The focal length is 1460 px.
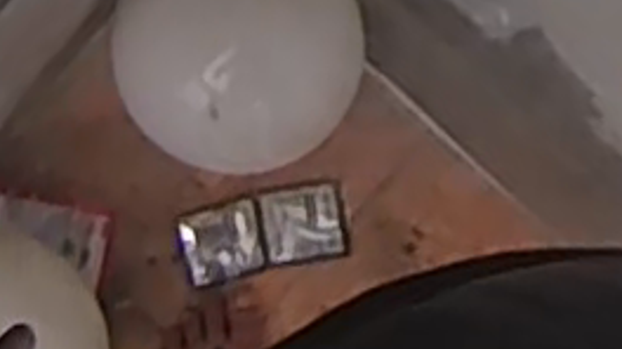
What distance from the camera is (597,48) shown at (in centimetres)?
128.5

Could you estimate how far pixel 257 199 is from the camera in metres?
1.432

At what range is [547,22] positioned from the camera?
4.246 ft

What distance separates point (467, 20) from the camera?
1.348 metres

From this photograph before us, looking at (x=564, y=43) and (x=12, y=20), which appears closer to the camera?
(x=12, y=20)

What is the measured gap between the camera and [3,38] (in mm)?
1118

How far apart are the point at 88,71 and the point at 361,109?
0.278 metres

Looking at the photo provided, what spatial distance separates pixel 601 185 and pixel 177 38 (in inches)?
17.03

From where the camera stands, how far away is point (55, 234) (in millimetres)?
1375

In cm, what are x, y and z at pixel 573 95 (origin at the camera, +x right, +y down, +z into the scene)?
(24.0, -7.2, 134.8)

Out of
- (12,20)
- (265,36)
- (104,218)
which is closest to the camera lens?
(12,20)

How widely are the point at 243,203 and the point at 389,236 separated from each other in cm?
15.3

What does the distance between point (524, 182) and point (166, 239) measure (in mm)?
357

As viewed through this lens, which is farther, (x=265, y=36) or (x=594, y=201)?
(x=594, y=201)

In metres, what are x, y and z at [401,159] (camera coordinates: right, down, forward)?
(0.090, -0.015, 1.453)

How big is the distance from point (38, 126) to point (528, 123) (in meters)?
0.462

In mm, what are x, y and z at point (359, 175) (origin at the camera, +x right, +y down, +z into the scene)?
(48, 1, 1451)

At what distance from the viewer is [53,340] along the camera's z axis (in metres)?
1.262

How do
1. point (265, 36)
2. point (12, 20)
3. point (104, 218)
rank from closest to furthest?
point (12, 20) < point (265, 36) < point (104, 218)

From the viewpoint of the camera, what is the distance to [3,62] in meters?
1.136

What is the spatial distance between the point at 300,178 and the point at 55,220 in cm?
24.5

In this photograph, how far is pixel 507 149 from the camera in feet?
4.725
